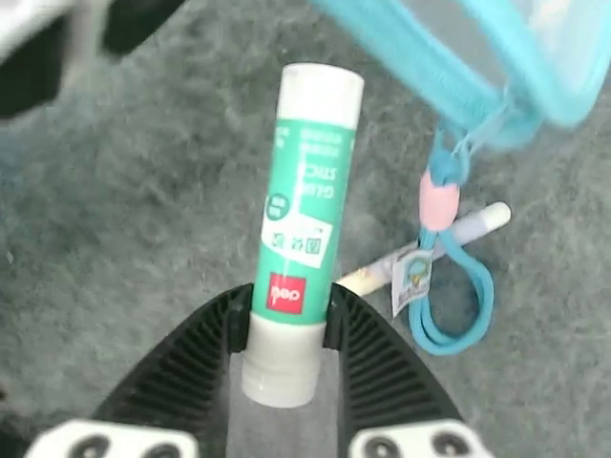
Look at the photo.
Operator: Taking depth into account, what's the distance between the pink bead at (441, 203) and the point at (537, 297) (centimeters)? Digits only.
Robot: 9.3
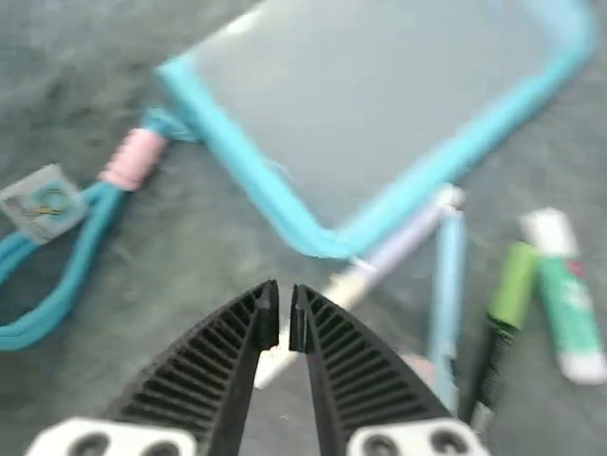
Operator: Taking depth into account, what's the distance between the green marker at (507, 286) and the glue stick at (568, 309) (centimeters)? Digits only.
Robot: 3.0
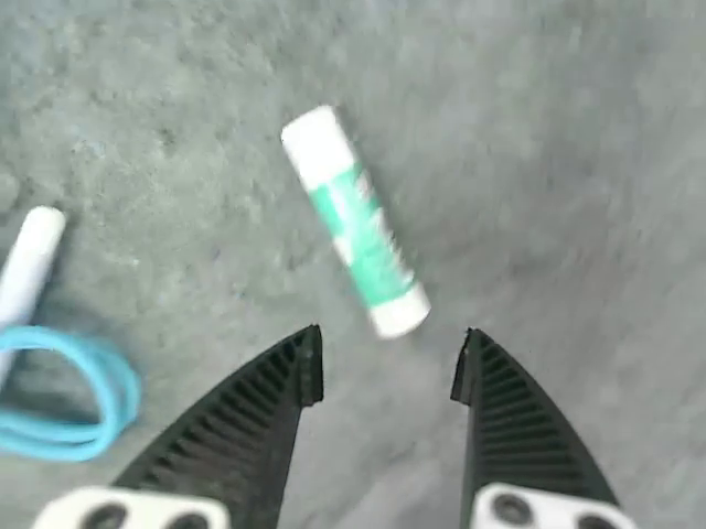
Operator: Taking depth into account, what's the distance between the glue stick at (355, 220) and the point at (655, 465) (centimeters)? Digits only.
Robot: 17.3
